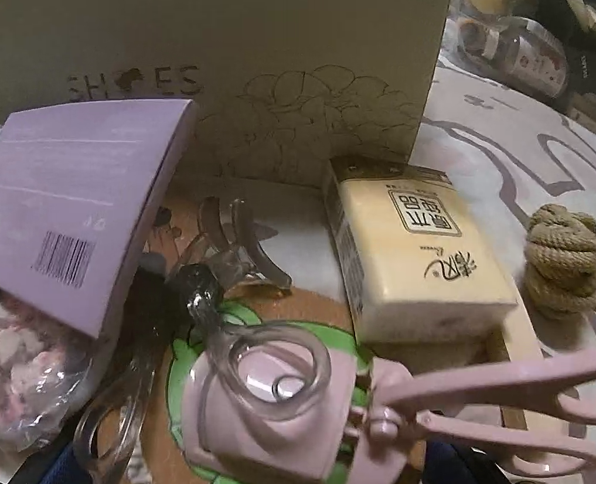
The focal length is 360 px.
- Can you measure point (84,275) to the beige shoe box at (170,30)?
a: 3 inches
b: 4 inches
- b
- In this picture, how far from the camera is the pink eyelash curler at (375,405)?
a: 3 inches
b: 5 inches
- a
- How far from the purple box at (82,200) is the pink eyelash curler at (375,405)?
a: 2 inches
b: 3 inches
- b
- Depth to the purple box at (82,200), please.
a: 2 inches
b: 1 inch
c: 5 inches
d: 3 inches
- d
- Less than 3.9 inches from the camera: is that where point (350,91) is?
a: No
b: Yes
- a
